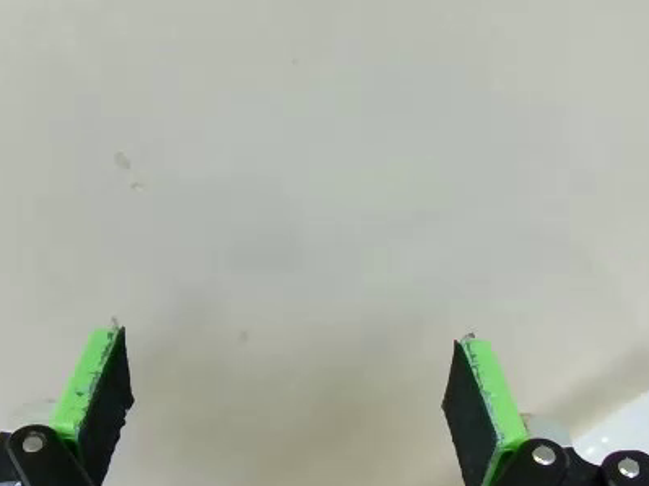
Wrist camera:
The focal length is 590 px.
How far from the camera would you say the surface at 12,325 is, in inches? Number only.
9.5
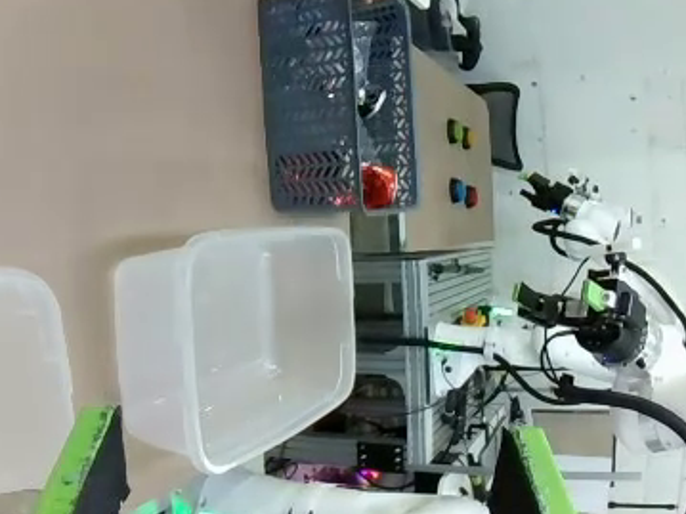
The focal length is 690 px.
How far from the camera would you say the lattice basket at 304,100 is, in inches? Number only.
31.7
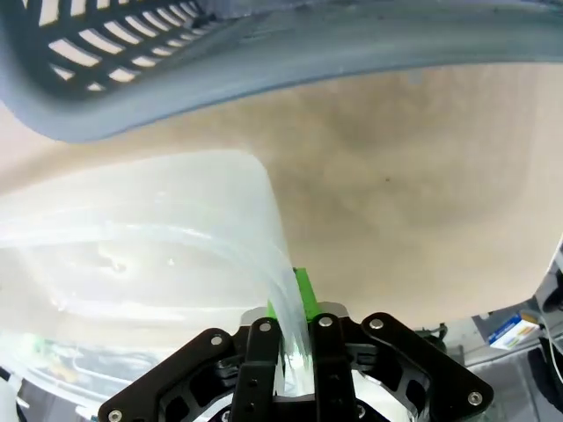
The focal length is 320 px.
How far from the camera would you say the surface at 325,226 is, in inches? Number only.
8.3
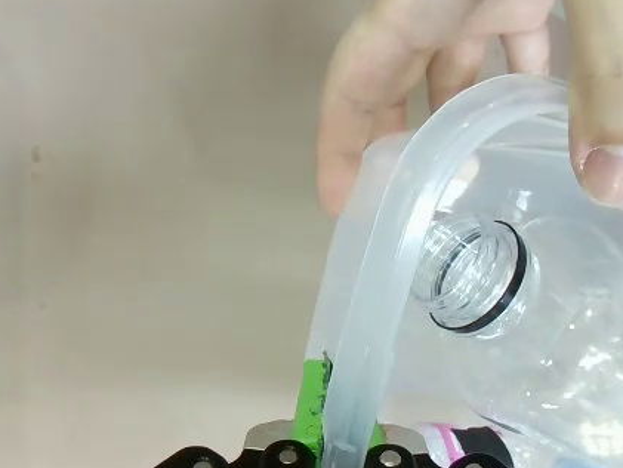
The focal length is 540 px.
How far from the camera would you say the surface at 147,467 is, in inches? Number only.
13.8
